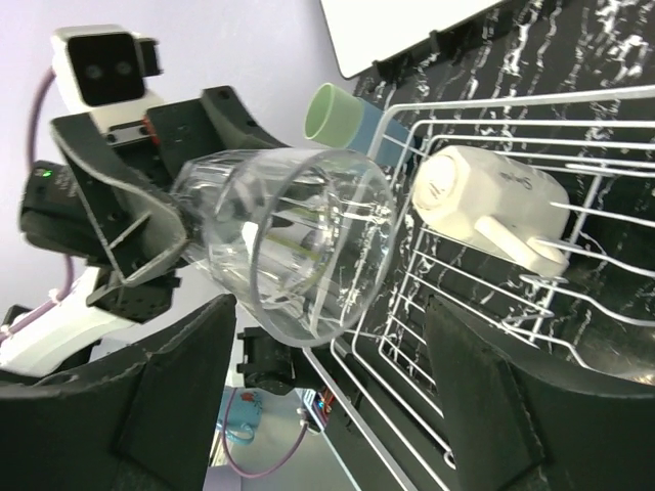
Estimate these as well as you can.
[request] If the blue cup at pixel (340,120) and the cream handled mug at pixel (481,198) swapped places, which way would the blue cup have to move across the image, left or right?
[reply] Right
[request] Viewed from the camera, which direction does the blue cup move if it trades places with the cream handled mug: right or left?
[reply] Right
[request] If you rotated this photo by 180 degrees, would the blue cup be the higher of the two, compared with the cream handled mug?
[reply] No
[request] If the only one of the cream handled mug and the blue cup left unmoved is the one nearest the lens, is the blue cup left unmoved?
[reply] No
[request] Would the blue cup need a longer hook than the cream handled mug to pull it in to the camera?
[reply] Yes
